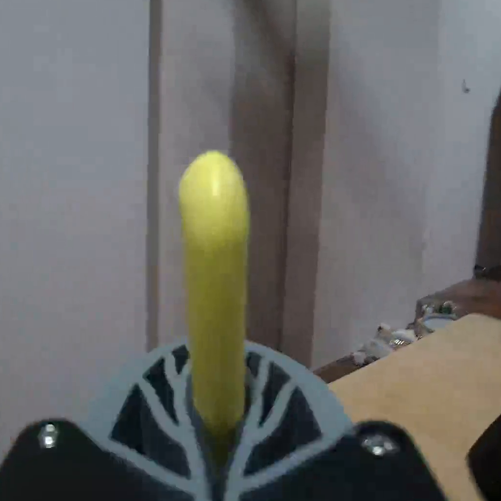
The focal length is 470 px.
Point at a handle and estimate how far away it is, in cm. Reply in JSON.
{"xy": [213, 267], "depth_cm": 7.7}
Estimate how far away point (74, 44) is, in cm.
120.1
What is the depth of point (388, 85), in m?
2.082
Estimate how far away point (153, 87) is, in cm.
158.2
